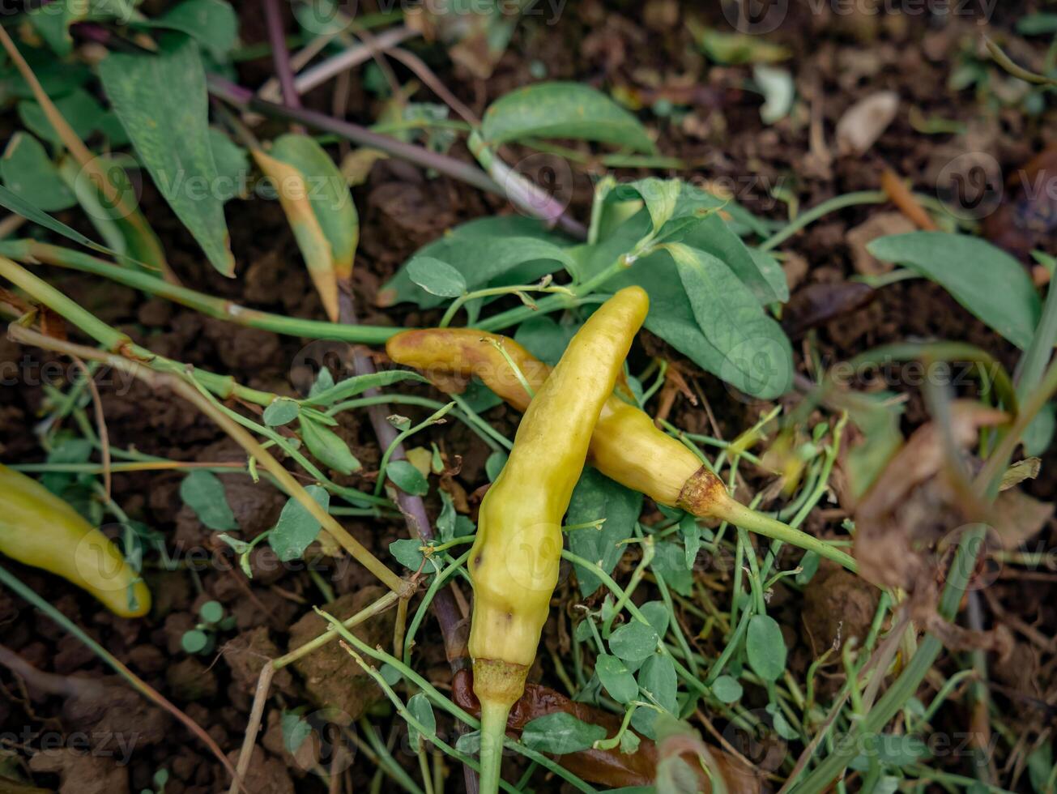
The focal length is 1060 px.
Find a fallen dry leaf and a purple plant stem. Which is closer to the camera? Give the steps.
Fallen dry leaf: pixel (917, 502), depth ≈ 13.8 cm
Purple plant stem: pixel (381, 144), depth ≈ 21.2 cm
Compare the depths: 13.8 < 21.2
Answer: fallen dry leaf
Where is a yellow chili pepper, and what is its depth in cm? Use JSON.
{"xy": [611, 436], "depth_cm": 16.7}
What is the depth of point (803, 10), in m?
0.251
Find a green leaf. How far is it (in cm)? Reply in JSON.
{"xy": [172, 136], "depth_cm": 19.2}
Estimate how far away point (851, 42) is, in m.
0.252
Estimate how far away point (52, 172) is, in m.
0.203
